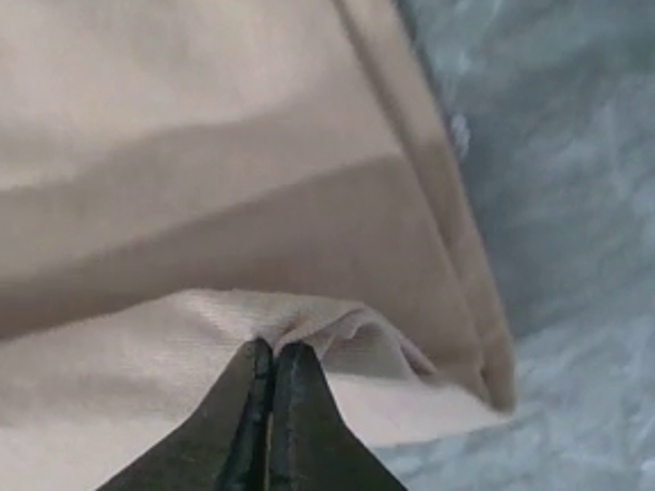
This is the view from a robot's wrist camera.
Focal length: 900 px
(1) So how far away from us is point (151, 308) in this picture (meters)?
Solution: It's roughly 0.220 m from the lens.
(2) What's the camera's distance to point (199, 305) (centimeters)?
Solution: Roughly 21.5 cm from the viewpoint.
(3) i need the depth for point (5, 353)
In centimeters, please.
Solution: About 23.1 cm.
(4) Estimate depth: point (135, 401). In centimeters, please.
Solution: Point (135, 401) sits about 23.2 cm away.
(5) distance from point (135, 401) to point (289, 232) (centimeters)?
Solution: My estimate is 6.4 cm.
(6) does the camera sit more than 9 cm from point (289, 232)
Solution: Yes.
